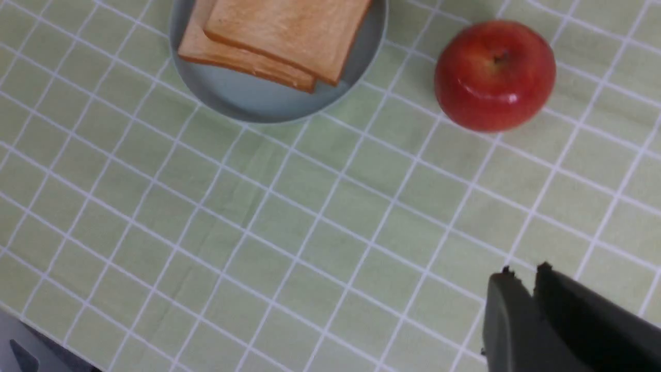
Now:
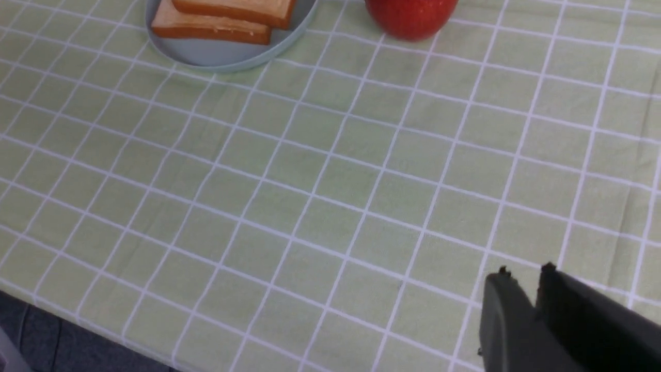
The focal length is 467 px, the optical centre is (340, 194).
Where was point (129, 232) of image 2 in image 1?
[156, 293]
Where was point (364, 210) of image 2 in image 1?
[401, 318]
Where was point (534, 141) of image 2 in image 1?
[592, 275]
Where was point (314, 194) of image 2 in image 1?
[350, 286]
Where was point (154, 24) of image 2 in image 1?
[180, 50]
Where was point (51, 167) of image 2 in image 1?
[69, 200]
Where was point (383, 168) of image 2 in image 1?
[426, 271]
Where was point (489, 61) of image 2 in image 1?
[562, 165]
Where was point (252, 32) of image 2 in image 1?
[295, 82]
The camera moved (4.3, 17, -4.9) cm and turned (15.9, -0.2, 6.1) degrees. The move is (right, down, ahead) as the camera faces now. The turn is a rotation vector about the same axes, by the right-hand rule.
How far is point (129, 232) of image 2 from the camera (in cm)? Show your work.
Same point in image 1: (156, 293)
Lens distortion: small
Corrected for the turn = (156, 293) rotated by (-15.9, 0.2, -6.1) degrees = (157, 463)
Disparity in y = 463 - 232 = 231 px
Pixels from centre = 463 - 194 = 269 px
Depth = (focal length · move down - pixels from centre · move ahead) / disparity = (467 · 17 - 269 · (-4.9)) / 231 = (7939 - (-1318.1)) / 231 = 9257.1 / 231 = 40.1 cm
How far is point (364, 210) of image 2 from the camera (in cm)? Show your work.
Same point in image 1: (401, 318)
Lens distortion: small
Corrected for the turn = (401, 318) rotated by (-15.9, 0.2, -6.1) degrees = (432, 463)
Disparity in y = 463 - 210 = 253 px
Pixels from centre = 463 - 194 = 269 px
Depth = (focal length · move down - pixels from centre · move ahead) / disparity = (467 · 17 - 269 · (-4.9)) / 253 = (7939 - (-1318.1)) / 253 = 9257.1 / 253 = 36.6 cm
